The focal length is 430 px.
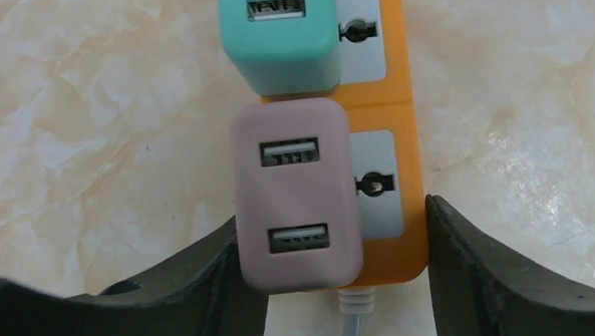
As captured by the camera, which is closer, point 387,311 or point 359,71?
point 359,71

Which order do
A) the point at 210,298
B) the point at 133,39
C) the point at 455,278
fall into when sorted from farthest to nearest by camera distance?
1. the point at 133,39
2. the point at 455,278
3. the point at 210,298

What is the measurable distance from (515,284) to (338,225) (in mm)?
35

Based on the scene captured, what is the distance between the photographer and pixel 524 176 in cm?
15.5

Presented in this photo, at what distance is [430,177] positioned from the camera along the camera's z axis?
0.160m

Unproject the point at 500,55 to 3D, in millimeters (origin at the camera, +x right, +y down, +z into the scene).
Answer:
(78, -43, 157)

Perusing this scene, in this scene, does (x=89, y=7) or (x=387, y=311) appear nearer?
(x=387, y=311)

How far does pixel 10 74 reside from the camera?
0.610 feet

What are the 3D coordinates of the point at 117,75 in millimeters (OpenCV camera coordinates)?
(-70, -37, 179)

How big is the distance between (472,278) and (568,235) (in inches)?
3.54

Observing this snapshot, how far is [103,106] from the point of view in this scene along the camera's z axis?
18.0cm

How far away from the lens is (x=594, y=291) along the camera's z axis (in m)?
0.068

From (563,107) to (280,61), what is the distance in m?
0.121

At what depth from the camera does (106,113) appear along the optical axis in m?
0.179

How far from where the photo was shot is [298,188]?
9.0cm

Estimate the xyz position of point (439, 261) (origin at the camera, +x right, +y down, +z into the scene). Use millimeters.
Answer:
(41, 27, 121)

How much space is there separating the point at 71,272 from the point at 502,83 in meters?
0.181

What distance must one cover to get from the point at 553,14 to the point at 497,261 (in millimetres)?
119

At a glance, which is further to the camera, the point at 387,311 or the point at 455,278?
the point at 387,311

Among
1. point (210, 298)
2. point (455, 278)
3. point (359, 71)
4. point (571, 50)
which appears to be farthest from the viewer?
point (571, 50)

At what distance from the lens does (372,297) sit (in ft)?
0.494

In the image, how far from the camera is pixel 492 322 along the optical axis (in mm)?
77

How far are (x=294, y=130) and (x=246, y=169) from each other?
0.50 inches
